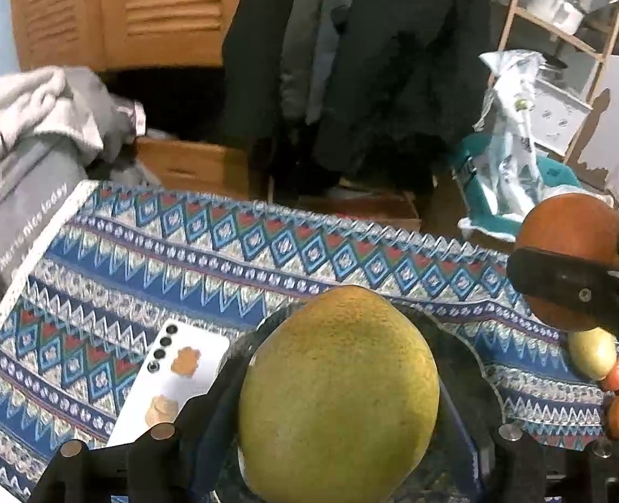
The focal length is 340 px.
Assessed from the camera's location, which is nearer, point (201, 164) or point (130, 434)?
point (130, 434)

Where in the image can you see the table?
(128,258)

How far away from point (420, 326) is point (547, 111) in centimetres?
69.6

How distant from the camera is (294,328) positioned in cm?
9.3

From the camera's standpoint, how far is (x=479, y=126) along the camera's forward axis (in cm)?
49.5

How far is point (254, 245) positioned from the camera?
379 mm

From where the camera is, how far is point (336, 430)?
70mm

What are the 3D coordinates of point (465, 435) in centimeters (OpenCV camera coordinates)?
(3.8, 4.5, 6.7)

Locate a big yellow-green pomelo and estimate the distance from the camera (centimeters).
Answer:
(339, 406), 7.2 centimeters

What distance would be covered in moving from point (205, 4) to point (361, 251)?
55.9cm

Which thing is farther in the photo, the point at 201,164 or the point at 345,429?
the point at 201,164

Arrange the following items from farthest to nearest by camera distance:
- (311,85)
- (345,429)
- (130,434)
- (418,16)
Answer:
(311,85)
(418,16)
(130,434)
(345,429)

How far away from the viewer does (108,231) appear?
1.156ft

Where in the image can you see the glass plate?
(468, 362)

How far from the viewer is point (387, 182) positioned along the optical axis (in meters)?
0.837

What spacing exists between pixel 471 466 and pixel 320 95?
0.549 metres

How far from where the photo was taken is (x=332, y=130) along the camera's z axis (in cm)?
52.6

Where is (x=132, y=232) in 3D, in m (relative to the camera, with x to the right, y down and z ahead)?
(-0.211, -0.026, 0.361)

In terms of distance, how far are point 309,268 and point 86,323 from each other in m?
0.258

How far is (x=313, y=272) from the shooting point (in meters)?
0.370
